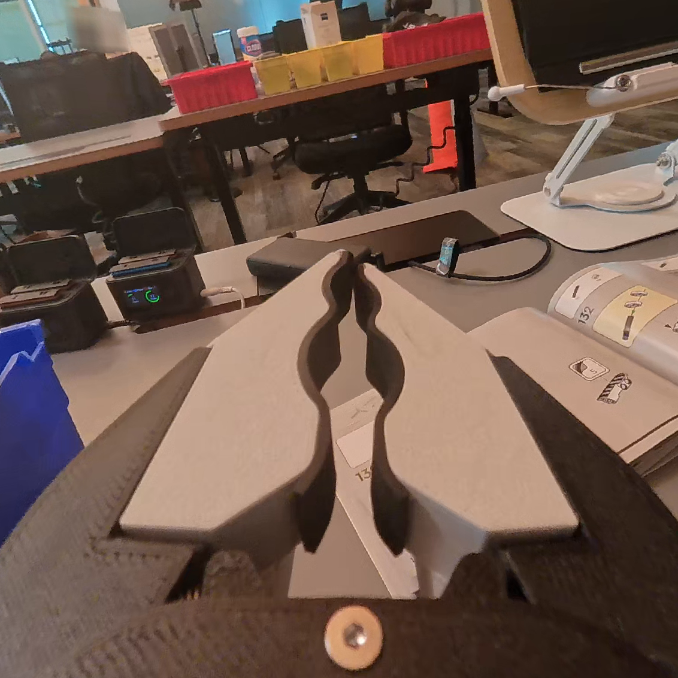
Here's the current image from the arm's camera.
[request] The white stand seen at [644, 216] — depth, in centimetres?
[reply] approximately 45.0 centimetres
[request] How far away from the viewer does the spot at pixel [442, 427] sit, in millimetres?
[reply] approximately 80 millimetres
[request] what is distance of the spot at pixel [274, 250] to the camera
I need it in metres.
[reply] approximately 0.513 metres
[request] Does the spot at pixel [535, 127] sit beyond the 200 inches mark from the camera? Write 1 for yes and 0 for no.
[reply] 0
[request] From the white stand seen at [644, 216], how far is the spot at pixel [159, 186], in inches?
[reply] approximately 70.1 inches
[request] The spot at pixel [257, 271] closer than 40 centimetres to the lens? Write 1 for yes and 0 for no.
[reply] 0
